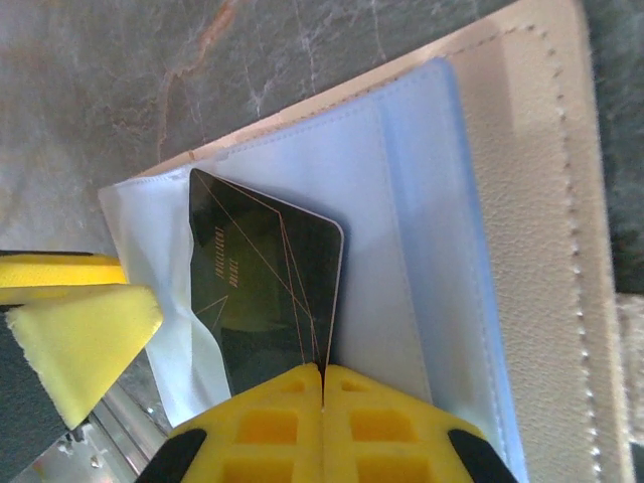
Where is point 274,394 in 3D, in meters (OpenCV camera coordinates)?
(-0.010, 0.030, 0.076)

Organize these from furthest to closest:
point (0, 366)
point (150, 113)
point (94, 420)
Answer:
point (94, 420)
point (150, 113)
point (0, 366)

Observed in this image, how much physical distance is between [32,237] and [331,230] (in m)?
0.353

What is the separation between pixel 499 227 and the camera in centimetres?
6.5

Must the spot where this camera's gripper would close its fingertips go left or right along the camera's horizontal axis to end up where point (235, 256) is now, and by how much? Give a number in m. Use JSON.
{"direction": "left", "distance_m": 0.024}

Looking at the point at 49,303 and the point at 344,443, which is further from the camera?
the point at 49,303

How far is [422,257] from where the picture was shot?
0.070m

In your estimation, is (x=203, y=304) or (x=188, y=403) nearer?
(x=203, y=304)

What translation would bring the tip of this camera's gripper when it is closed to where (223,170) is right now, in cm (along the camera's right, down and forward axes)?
(-2.8, -5.4, 1.4)

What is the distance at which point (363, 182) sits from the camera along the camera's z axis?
7.5cm

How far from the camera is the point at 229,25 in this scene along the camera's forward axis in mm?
101

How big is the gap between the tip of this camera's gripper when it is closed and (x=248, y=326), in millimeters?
29

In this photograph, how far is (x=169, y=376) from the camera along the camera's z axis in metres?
0.158

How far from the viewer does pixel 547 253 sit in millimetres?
60

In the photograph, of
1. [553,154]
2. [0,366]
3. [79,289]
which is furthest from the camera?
[79,289]

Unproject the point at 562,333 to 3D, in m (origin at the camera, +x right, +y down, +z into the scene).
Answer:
(0.037, 0.015, 0.061)

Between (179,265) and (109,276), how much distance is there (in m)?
0.042

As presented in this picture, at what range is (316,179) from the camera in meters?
0.084

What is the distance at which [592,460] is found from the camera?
6.2 cm

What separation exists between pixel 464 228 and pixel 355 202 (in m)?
0.022

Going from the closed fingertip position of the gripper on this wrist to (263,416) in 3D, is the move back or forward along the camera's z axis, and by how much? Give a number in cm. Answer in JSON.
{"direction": "back", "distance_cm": 2.2}

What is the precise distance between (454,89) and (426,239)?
0.025m

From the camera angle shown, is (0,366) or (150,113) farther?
(150,113)

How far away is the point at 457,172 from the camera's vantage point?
6.4 cm

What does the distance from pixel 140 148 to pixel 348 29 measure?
0.352 feet

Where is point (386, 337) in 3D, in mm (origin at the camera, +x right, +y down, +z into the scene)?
(12, 20, 78)
